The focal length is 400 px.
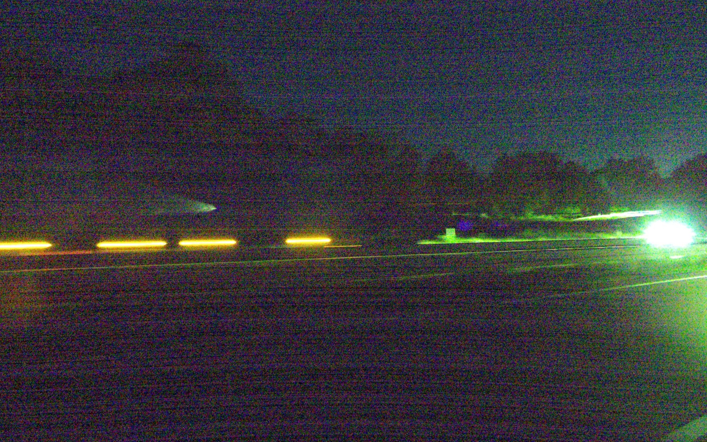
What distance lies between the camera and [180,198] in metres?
12.8

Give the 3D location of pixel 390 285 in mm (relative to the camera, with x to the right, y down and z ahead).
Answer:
(721, 1206, 7794)

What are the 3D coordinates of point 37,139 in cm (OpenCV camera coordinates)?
(-860, -214, 1099)

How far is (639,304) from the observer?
7051 mm

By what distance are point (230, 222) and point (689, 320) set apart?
471 inches

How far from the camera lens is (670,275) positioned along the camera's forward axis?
10.4m

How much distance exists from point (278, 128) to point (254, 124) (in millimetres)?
13028

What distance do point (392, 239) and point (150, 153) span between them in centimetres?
2363

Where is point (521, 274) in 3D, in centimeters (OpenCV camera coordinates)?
(424, 130, 1003)

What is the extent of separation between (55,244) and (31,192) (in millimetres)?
2360

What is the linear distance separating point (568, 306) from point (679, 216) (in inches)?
3226

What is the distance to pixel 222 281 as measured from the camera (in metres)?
5.62

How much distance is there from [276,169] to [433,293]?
8.52 metres

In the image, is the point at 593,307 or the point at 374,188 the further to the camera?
the point at 374,188

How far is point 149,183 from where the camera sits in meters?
12.3

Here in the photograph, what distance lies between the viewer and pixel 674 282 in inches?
368

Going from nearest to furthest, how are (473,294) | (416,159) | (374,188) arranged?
(473,294)
(374,188)
(416,159)

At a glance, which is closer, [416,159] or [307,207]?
[307,207]

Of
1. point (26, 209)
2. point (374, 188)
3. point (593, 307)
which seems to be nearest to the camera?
point (593, 307)

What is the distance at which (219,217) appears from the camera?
524 inches

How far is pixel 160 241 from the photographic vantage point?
12486 millimetres

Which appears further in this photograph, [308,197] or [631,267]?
[308,197]

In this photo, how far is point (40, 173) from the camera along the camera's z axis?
1103cm
